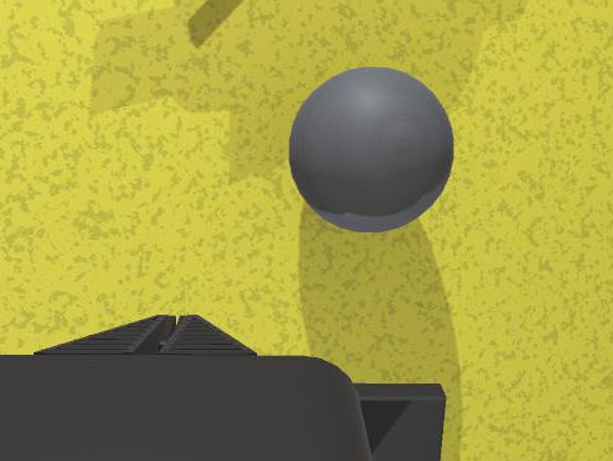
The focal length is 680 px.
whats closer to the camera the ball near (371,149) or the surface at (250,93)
The ball near (371,149).
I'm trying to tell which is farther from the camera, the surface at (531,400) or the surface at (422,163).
The surface at (531,400).
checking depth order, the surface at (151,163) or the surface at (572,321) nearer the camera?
The surface at (151,163).
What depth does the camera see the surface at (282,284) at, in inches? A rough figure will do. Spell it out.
Eight inches.
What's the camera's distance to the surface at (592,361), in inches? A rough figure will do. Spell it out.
Ten inches.
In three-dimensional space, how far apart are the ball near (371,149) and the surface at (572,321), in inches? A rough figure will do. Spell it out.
Five inches.
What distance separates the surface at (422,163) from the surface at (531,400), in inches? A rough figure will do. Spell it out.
Four inches.
